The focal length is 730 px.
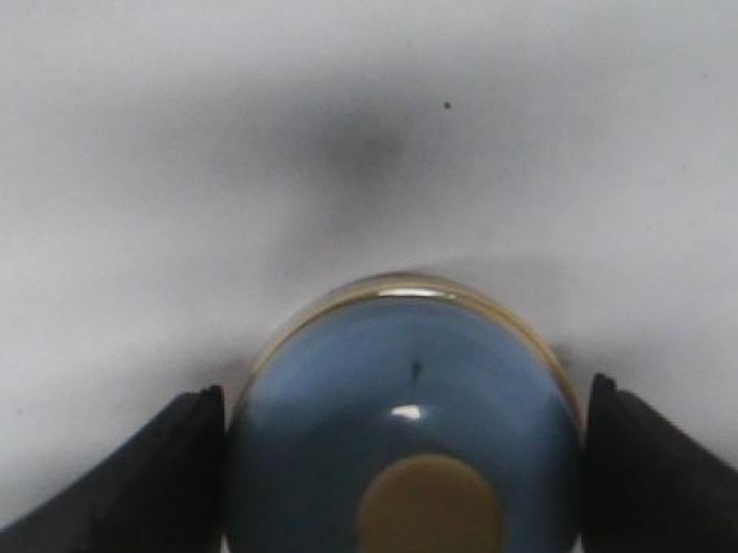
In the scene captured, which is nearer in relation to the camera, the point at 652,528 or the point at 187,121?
the point at 652,528

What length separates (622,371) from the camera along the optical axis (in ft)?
0.482

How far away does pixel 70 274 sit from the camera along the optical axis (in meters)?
0.138

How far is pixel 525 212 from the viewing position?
0.144m

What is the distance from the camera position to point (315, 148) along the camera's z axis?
5.55 inches

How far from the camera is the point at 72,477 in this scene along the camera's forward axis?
0.456 feet

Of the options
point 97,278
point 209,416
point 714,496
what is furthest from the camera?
point 97,278

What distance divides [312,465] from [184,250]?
0.057 metres

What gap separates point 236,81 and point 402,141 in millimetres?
33

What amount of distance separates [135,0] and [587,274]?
3.96 inches

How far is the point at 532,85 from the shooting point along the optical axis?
0.471ft

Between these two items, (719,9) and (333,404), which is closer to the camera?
(333,404)

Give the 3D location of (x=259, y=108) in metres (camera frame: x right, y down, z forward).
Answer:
(-0.021, -0.032, 0.140)

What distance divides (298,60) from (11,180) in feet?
0.185

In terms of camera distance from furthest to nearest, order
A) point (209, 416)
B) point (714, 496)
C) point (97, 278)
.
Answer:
1. point (97, 278)
2. point (209, 416)
3. point (714, 496)

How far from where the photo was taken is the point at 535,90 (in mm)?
144

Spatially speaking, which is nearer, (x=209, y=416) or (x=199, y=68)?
(x=209, y=416)

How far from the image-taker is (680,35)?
145 millimetres

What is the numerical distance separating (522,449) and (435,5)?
87 mm

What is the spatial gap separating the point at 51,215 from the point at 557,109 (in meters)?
0.098

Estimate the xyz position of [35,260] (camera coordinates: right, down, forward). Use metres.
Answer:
(-0.061, -0.003, 0.137)

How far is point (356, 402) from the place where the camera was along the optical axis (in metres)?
0.099

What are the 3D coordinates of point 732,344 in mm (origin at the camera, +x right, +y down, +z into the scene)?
(75, 14, 149)
